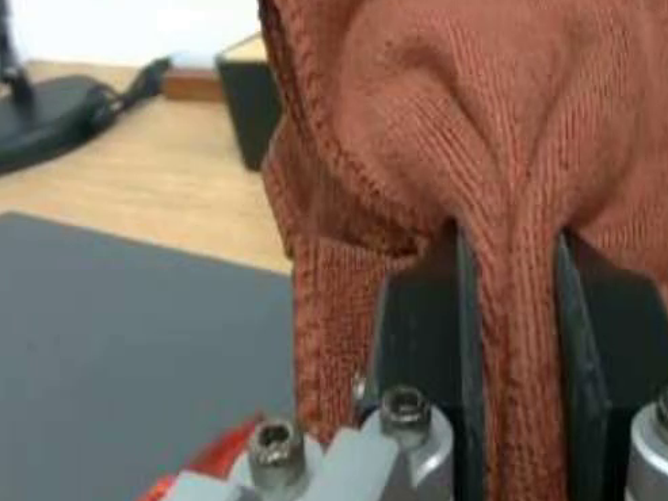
[request] How far back is point column 160, row 67 relative to point column 487, row 229, as seen by the camera?
[reply] approximately 70.5 centimetres
[request] how far away is point column 470, row 144 from the camera in this shot
[reply] approximately 13.2 centimetres
[request] How far is the towel at pixel column 504, row 104 located from point column 526, row 42?
[reply] approximately 1.9 centimetres
[request] Length of the straight line joining point column 470, row 144 and point column 439, row 134?
[reply] approximately 0.7 centimetres
[request] 8 centimetres — is the towel at pixel column 504, row 104 closer than that to the camera?
[reply] no
